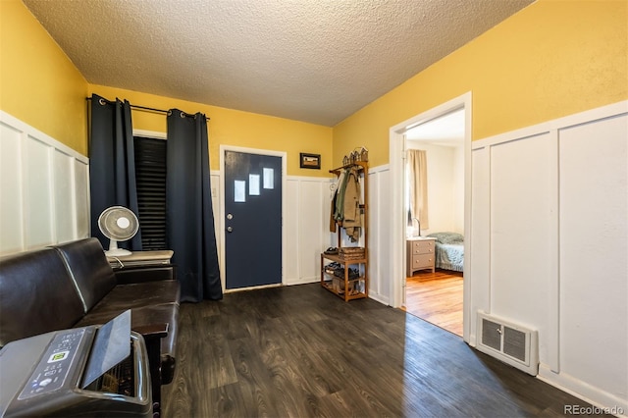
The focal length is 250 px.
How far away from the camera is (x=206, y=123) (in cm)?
312

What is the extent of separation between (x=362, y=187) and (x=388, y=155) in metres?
0.56

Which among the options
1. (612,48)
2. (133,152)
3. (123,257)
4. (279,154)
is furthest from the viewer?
(279,154)

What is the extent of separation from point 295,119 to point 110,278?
287cm

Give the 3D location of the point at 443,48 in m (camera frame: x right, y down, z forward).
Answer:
(1.08, -1.34, 2.09)

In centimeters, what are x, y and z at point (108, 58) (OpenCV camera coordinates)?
(-182, -133, 222)

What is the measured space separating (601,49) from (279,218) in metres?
3.24

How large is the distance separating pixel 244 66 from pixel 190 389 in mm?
2547

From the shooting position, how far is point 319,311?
2.69 meters

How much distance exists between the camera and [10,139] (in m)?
1.42

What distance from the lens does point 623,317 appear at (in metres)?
1.30

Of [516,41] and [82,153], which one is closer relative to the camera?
[516,41]

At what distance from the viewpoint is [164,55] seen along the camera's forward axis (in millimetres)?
2178

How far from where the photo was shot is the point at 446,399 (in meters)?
1.42

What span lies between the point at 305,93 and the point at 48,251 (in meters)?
2.55

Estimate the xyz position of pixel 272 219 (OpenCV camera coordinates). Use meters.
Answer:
(-0.60, 0.15, 3.60)

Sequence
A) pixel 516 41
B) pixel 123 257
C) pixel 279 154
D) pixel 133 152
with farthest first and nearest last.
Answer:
pixel 279 154 → pixel 133 152 → pixel 123 257 → pixel 516 41

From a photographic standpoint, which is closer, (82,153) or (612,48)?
(612,48)

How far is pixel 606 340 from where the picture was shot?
136cm

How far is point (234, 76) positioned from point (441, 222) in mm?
4713

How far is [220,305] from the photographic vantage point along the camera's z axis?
287 cm

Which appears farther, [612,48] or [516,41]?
[516,41]

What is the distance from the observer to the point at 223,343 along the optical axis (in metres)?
2.03
